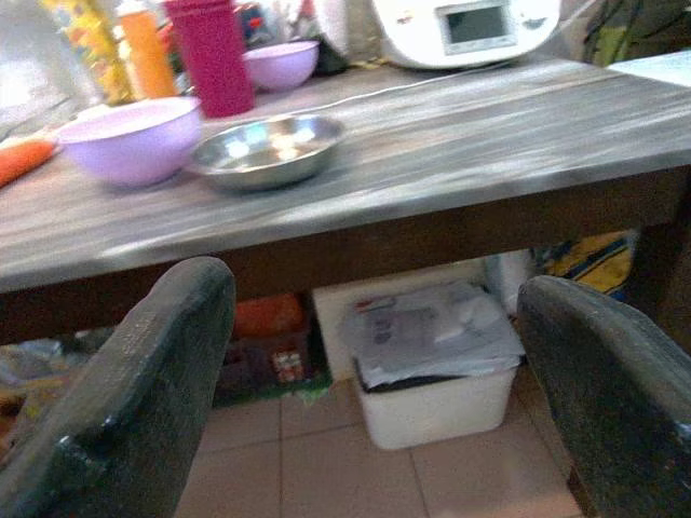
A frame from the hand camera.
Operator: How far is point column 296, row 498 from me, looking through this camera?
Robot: About 88.4 centimeters
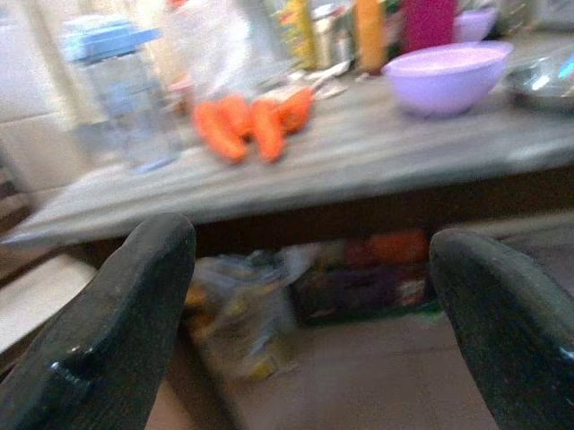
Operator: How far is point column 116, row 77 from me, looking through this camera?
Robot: About 43.3 centimeters
